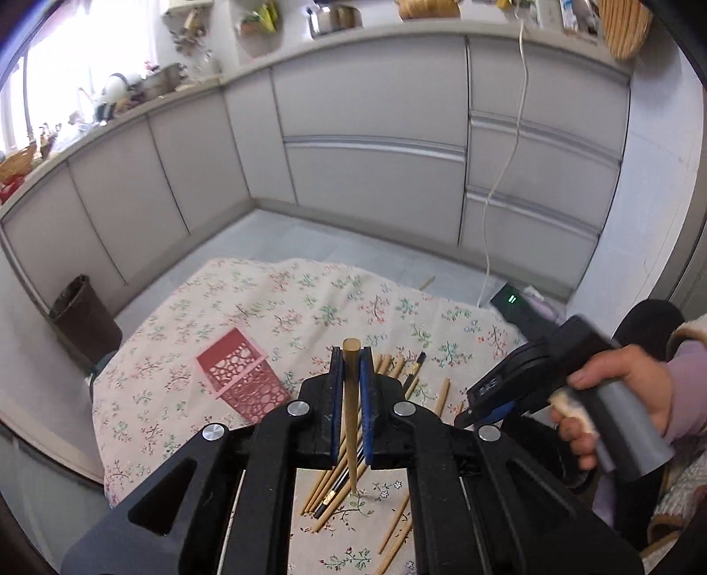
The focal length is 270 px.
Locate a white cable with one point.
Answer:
[499,177]

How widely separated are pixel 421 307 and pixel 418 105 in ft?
1.930

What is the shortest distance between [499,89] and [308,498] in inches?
34.92

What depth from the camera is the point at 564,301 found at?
29.11 inches

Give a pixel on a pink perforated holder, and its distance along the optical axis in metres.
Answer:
(241, 376), 0.273 metres

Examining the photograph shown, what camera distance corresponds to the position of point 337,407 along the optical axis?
3.40 inches

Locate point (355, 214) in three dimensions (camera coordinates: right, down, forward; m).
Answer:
(0.008, -0.304, 1.076)

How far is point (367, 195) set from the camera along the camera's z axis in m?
0.972

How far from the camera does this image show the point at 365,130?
2.599 ft

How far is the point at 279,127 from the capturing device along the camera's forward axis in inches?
38.36

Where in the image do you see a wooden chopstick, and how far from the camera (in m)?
(352, 398), 0.122 m

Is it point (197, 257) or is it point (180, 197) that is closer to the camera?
point (180, 197)

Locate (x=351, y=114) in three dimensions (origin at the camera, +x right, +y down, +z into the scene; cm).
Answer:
(-0.4, -58.3, 77.4)

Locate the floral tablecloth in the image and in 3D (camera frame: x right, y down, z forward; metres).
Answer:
(274,301), at (-0.151, 0.023, 0.508)

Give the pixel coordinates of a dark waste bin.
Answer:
(84, 319)

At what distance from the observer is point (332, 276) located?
534mm

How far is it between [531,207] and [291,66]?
3.115 ft

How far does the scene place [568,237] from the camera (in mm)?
594

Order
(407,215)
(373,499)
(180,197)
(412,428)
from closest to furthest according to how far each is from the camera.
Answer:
1. (412,428)
2. (373,499)
3. (407,215)
4. (180,197)

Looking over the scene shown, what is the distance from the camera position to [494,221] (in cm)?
73.2

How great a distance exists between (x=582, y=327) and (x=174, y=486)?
23.4 cm

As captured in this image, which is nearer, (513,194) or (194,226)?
(513,194)
